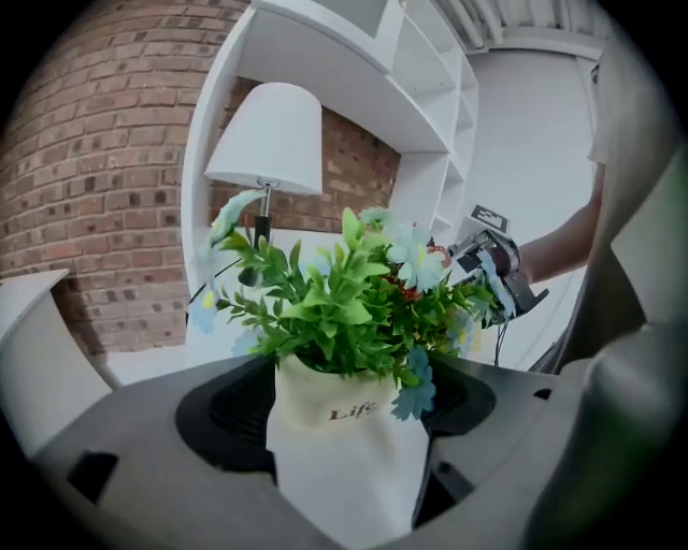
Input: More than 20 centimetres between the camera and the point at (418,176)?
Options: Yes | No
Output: Yes
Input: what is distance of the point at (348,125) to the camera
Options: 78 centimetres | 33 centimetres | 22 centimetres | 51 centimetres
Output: 51 centimetres
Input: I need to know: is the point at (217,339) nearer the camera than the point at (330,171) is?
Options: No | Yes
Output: Yes
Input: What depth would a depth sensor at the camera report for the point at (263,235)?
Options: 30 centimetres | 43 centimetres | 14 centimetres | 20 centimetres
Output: 30 centimetres
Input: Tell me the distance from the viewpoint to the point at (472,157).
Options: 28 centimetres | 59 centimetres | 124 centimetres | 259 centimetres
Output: 59 centimetres
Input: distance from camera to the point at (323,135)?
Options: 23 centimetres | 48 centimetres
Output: 48 centimetres
